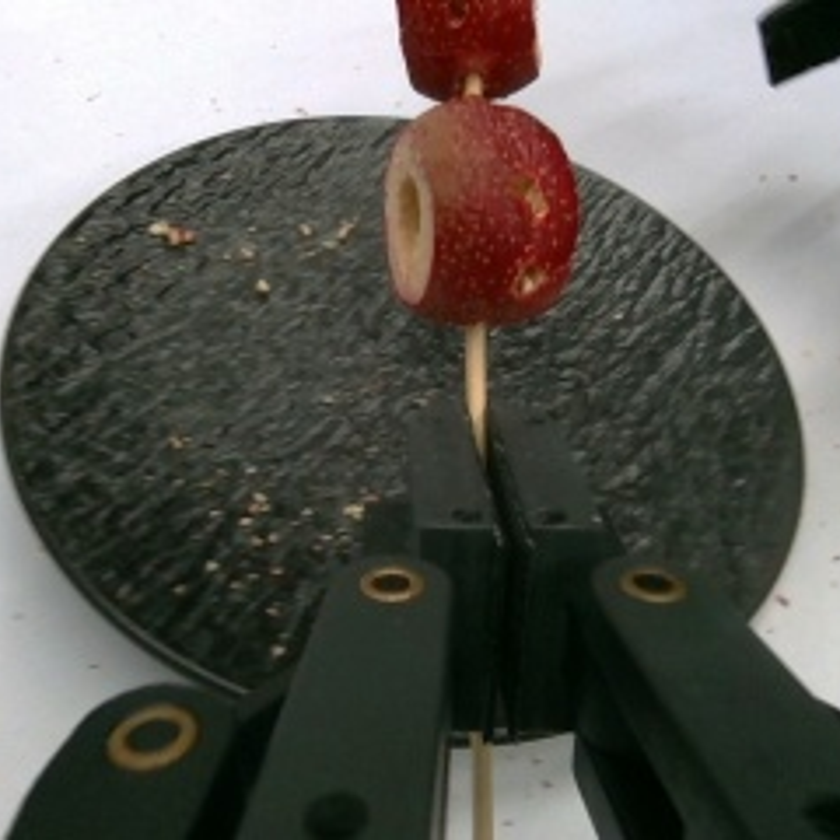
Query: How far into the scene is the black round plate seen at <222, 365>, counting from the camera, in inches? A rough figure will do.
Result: 8
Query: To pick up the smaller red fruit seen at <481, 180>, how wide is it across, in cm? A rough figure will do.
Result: 2
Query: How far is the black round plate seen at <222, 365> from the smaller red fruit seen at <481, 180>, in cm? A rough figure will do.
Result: 14
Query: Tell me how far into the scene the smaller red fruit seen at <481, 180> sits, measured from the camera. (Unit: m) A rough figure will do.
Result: 0.08
